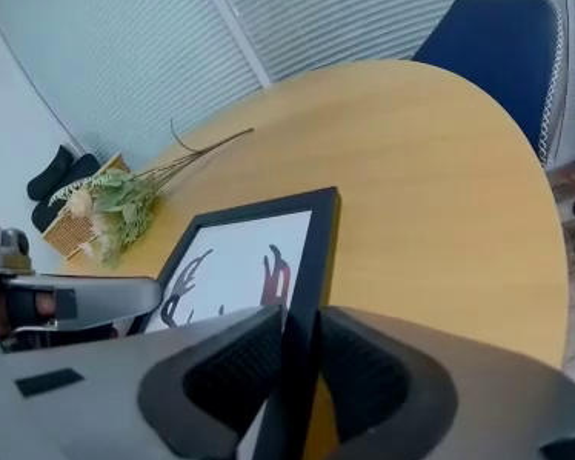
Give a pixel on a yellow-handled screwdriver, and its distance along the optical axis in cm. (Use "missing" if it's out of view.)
missing
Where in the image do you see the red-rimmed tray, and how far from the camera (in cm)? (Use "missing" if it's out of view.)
missing
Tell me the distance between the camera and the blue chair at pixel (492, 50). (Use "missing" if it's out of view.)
21.0cm
